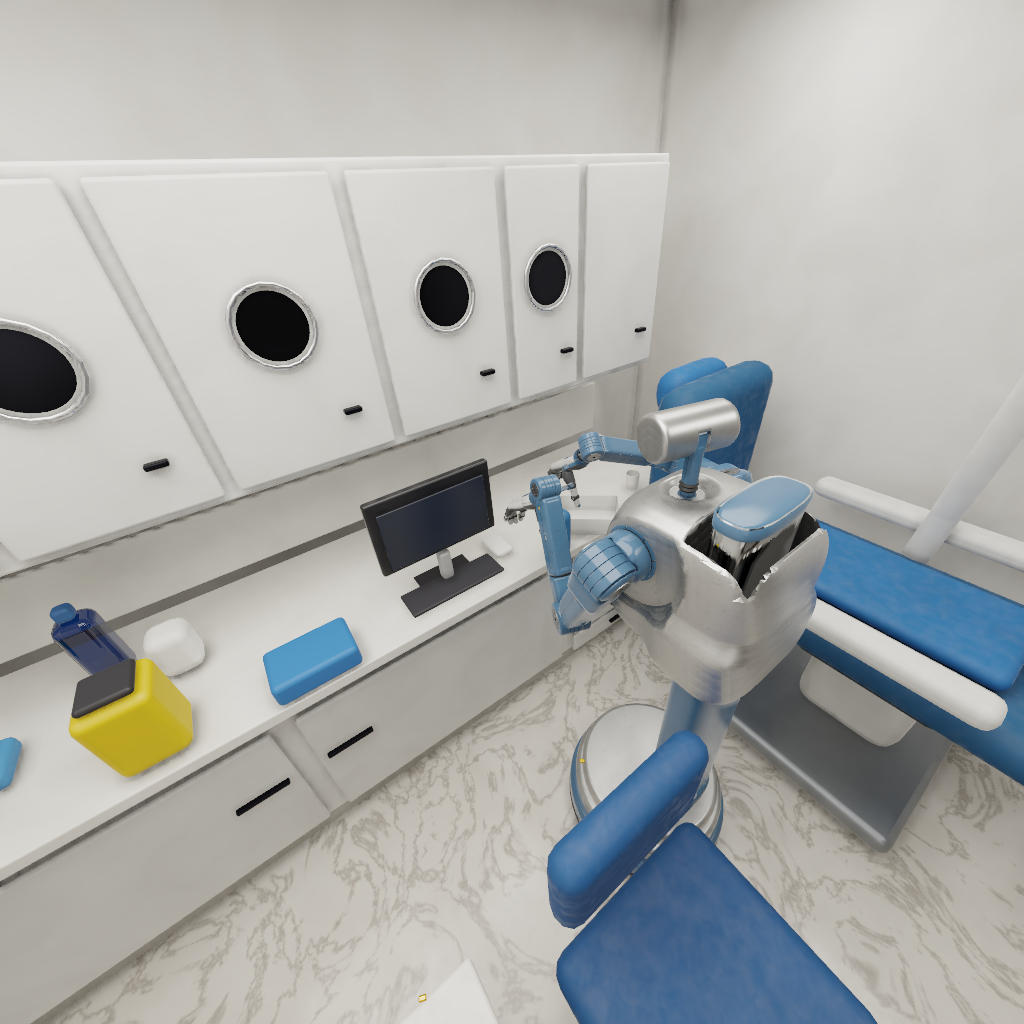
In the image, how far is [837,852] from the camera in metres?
1.665

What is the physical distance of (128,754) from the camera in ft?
3.814

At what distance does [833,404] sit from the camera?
7.158 feet

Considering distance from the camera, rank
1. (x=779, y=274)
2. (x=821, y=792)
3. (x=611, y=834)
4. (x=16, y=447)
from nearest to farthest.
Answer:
(x=611, y=834) < (x=16, y=447) < (x=821, y=792) < (x=779, y=274)

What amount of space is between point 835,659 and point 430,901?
1796mm

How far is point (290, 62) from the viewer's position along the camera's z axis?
143.3cm

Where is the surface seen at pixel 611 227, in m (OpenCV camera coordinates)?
(0.402, -1.150, 1.716)

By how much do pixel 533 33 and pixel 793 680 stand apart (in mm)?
3212

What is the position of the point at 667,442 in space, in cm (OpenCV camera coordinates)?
(33.0, -14.7, 90.0)

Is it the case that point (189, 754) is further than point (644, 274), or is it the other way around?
point (644, 274)

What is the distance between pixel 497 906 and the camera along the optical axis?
160.8 centimetres

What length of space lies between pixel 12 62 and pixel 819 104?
2.779m

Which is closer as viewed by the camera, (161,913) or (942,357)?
(161,913)

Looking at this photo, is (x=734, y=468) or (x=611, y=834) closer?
(x=611, y=834)

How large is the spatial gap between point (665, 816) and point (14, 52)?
8.231ft

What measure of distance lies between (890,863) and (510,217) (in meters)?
2.780

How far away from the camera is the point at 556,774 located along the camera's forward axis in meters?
1.970

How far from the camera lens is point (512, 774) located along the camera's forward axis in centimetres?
198.4

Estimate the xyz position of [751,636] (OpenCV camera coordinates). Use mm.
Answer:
(489, 254, 866)

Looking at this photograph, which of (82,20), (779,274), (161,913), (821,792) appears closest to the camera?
(82,20)

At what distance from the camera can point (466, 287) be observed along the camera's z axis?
1.477 m

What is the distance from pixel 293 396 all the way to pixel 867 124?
246.4 cm

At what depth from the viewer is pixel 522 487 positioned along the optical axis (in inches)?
92.52
